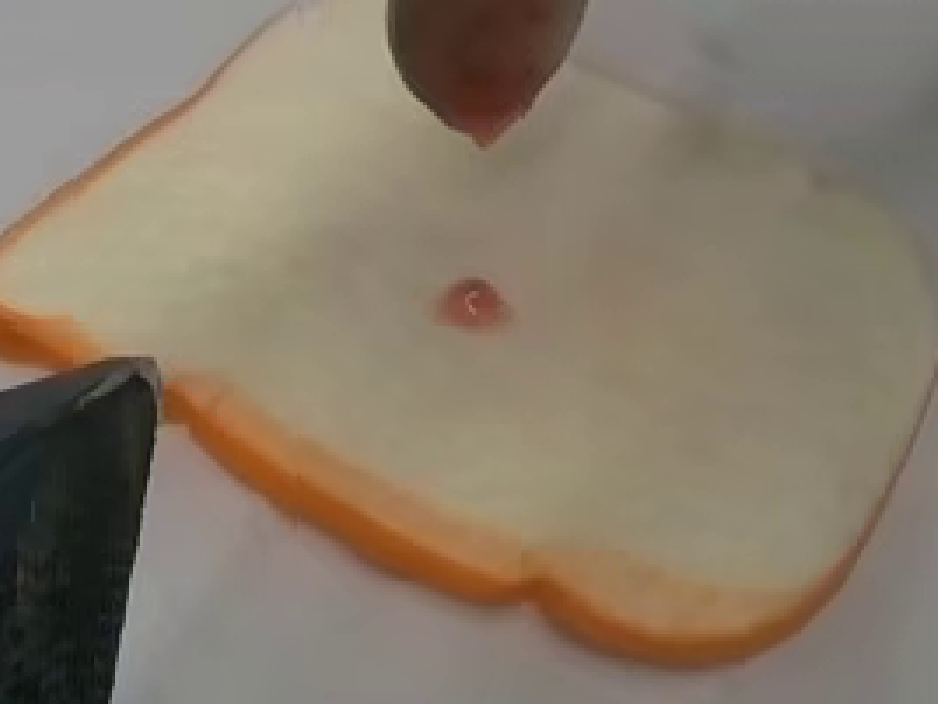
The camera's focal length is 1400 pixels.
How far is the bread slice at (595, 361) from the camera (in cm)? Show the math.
Actual size ≈ 14.2 cm
Opposite edges: (130, 140), (885, 500)
Apparent size = √((885 − 130)² + (500 − 140)²) = 836 px
Distance from the camera = focal length × actual size ÷ apparent size = 1400 × 14.2 ÷ 836 = 23.8 cm
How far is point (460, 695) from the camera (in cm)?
19.0
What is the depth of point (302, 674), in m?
0.189
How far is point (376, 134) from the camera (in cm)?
25.5
